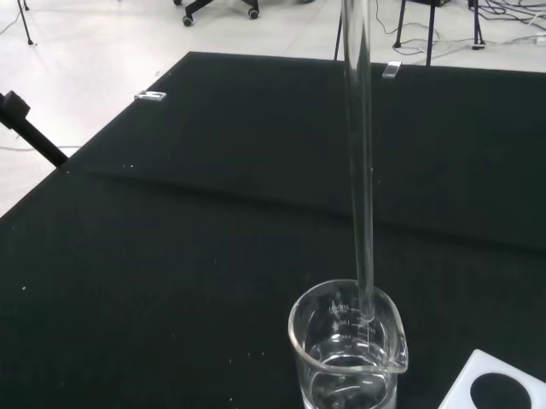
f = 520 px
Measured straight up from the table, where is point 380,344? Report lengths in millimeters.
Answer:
about 53 mm
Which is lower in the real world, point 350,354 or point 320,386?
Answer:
point 350,354
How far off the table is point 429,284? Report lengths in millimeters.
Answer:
about 0 mm
